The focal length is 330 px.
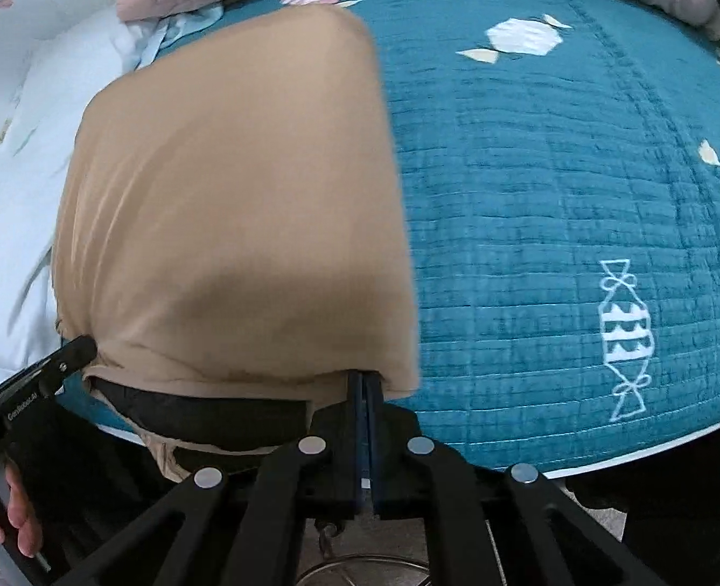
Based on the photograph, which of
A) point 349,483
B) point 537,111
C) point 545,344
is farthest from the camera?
point 537,111

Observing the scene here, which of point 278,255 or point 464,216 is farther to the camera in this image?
point 464,216

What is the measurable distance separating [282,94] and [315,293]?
0.314ft

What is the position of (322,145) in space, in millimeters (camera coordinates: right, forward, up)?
(-16, 129, 62)

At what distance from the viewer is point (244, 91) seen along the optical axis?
13.6 cm

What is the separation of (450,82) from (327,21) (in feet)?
0.385

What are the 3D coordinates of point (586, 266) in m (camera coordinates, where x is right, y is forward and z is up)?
(0.134, 0.163, 0.016)

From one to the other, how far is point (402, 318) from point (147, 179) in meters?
0.145

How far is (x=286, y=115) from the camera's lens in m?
0.131

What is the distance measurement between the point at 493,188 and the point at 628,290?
0.107 m

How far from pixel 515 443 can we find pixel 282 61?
0.759ft

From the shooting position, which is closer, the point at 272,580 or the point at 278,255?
the point at 272,580

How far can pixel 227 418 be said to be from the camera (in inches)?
5.40

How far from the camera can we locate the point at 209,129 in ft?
0.444

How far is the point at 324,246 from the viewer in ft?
0.409

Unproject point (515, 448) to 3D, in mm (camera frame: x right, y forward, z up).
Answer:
(82, 148, -81)

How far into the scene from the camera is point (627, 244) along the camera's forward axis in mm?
159

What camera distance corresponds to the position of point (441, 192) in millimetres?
195

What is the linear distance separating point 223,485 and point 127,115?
21.6 cm

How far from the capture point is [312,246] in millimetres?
125

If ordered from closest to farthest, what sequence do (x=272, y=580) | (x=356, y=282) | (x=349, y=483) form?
(x=272, y=580), (x=349, y=483), (x=356, y=282)

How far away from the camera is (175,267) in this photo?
0.438 ft

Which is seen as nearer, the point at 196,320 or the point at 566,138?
the point at 196,320
